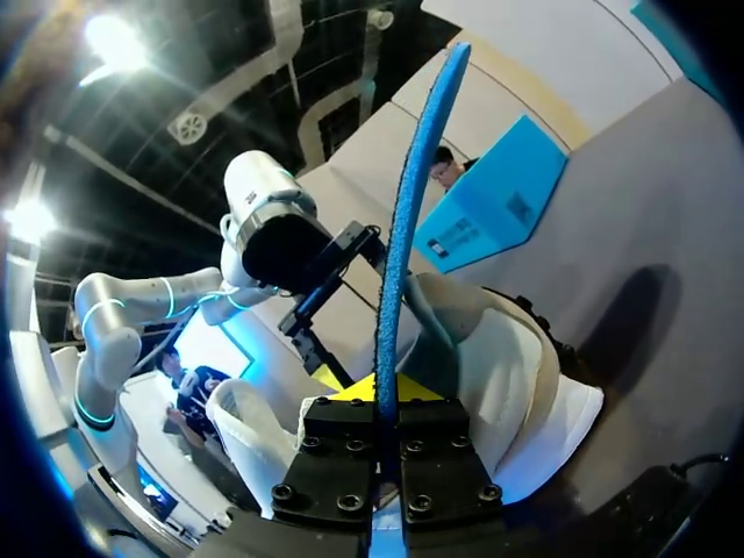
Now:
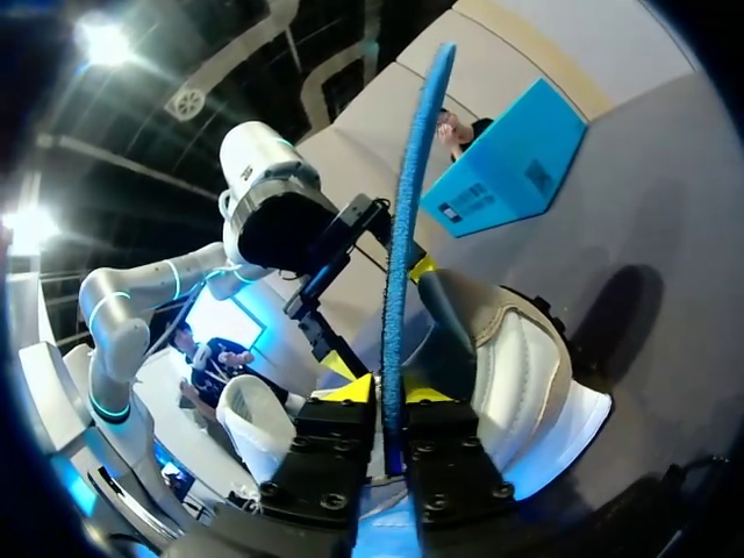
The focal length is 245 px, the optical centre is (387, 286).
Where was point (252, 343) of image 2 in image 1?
[240, 374]
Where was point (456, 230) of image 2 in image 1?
[443, 266]
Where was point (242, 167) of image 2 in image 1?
[246, 192]
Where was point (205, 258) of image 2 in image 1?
[200, 281]
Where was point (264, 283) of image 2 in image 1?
[253, 314]
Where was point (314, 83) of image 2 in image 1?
[312, 119]
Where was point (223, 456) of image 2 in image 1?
[206, 483]
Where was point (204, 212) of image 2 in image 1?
[196, 240]
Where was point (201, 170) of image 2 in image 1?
[197, 198]
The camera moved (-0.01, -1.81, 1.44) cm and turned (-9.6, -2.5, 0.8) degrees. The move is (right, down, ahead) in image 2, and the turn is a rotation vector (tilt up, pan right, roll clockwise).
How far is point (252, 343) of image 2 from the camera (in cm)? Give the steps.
In image 1: (240, 374)
Lens distortion: too large to triangulate
Depth ≈ 174.1 cm
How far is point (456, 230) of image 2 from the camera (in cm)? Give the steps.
In image 1: (443, 266)
Lens distortion: small
Corrected for the turn = (443, 266) rotated by (9.6, 2.5, -0.8) degrees = (456, 222)
Shift in y = 222 − 230 = -8 px, too small to triangulate
Depth ≈ 59.3 cm
